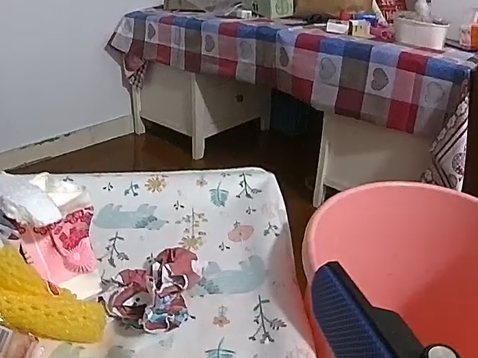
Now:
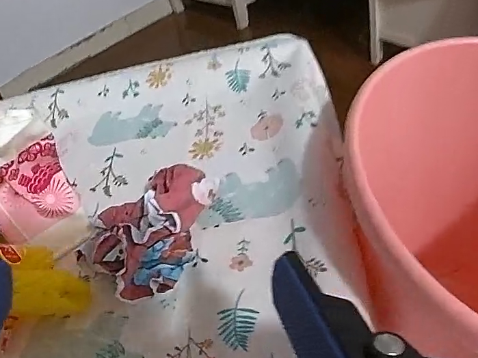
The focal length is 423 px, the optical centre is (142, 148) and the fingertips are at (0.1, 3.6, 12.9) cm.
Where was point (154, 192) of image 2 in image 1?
[160, 263]
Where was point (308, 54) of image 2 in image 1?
[275, 185]
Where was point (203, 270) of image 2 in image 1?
[192, 324]
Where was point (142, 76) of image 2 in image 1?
[141, 181]
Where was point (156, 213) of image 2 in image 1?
[168, 275]
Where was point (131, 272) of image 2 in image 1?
[148, 313]
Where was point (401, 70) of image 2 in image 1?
[350, 200]
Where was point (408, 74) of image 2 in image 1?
[356, 203]
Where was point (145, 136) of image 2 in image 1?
[143, 227]
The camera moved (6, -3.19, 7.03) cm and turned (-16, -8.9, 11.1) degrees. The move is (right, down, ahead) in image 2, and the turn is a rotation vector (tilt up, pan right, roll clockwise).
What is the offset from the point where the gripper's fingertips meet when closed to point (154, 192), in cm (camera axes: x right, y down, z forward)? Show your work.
In image 1: (160, 263)
Lens distortion: small
Corrected for the turn = (160, 263) rotated by (16, 8.9, -11.1) degrees = (235, 132)
Parallax in x = 235 - 154 = 81 px
Pixels from centre = 235 - 142 = 93 px
Depth = (focal length * move right - pixels from centre * move ahead) / parallax = (423 * 6 - 93 * 7.03) / 81 = (2538 - 653.79) / 81 = 1884.21 / 81 = 23.3 cm
Right of the camera = (x - centre x) * depth / focal length = (154 - 142) * 23.3 / 423 = 0.7 cm
Down from the camera = (y - centre y) * depth / focal length = (192 - 148) * 23.3 / 423 = 2.4 cm
Offset = (right, down, depth) - fingertips = (0.7, 2.4, 23.3) - (0.1, 3.6, 12.9) = (0.6, -1.2, 10.4) cm
Would closing now pinch that exact spot? no
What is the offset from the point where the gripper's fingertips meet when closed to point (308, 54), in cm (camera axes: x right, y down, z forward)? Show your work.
In image 1: (275, 185)
Lens distortion: too large to triangulate
Estimated depth: about 29.7 cm
Right of the camera: about 12.5 cm
Down from the camera: about -7.1 cm
Offset = (right, down, depth) - fingertips = (12.5, -7.1, 29.7) - (0.1, 3.6, 12.9) = (12.4, -10.7, 16.8) cm
Would closing now pinch that exact spot? no
